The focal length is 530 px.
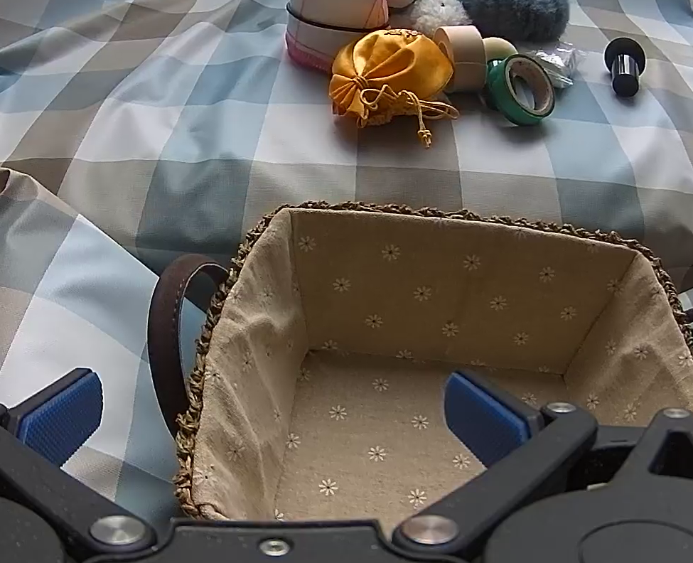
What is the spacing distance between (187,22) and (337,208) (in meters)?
0.31

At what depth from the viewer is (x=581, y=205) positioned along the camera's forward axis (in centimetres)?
29.9

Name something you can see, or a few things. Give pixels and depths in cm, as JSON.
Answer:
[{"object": "folded pink-and-white cloth", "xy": [330, 14], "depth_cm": 35.7}, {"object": "orange drawstring pouch", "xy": [388, 74], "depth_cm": 33.1}, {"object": "white fluffy ball", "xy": [442, 9], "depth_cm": 36.8}, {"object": "woven basket", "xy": [442, 219], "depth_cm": 27.7}, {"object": "grey-blue fuzzy roll", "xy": [512, 6], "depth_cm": 34.6}]

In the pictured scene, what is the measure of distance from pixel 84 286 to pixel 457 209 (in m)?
0.20

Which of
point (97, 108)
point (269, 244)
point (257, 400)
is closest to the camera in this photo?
point (257, 400)

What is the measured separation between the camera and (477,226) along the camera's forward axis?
27.8 centimetres

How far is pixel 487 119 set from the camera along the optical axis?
0.34 metres

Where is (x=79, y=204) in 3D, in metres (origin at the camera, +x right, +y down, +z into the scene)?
(-0.162, -0.046, 0.292)

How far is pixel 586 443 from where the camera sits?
84 millimetres

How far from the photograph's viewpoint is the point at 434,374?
317 mm

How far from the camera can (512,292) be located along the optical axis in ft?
0.98

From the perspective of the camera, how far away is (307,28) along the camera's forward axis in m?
0.35

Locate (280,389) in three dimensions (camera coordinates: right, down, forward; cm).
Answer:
(-3.4, 5.8, 27.8)

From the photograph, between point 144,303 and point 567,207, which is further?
point 567,207

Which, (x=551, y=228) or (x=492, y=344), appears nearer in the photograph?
(x=551, y=228)

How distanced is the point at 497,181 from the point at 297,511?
21.7 centimetres

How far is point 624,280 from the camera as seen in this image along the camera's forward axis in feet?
0.91

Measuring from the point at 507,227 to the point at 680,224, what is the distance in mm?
137
